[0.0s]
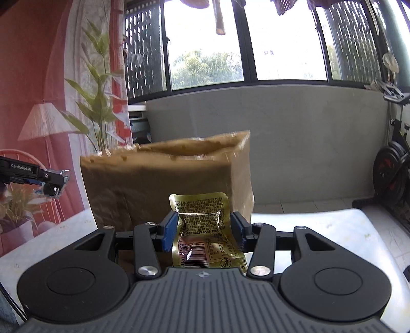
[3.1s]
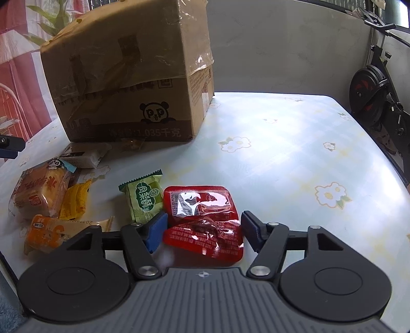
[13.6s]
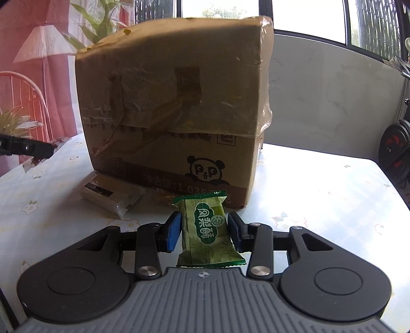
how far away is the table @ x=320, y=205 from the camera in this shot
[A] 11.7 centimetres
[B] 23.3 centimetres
B
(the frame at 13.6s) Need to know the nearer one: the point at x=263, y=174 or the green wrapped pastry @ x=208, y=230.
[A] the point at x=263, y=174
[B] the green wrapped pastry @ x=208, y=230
B
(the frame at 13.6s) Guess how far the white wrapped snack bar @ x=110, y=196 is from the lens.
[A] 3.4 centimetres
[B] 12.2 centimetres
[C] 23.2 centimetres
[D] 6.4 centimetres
C
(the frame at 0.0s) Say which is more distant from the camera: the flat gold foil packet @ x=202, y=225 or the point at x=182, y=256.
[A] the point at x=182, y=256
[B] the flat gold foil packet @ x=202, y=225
B
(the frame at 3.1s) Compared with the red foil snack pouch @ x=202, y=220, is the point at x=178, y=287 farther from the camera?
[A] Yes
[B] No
B
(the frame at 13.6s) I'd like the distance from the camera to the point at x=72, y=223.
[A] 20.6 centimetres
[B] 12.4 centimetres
A
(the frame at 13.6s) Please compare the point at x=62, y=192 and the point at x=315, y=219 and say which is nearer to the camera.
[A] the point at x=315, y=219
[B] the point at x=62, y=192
A
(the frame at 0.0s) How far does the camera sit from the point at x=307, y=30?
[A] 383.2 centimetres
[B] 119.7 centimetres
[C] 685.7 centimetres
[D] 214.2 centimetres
B
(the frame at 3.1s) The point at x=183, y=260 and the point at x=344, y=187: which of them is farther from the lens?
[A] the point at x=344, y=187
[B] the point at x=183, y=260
A
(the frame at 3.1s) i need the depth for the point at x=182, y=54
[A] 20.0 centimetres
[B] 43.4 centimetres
A
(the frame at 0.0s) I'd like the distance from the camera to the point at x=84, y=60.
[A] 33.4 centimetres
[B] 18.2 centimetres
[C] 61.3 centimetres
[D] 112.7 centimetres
C
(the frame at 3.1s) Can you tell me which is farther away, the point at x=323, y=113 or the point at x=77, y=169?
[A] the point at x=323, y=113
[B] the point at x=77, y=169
A
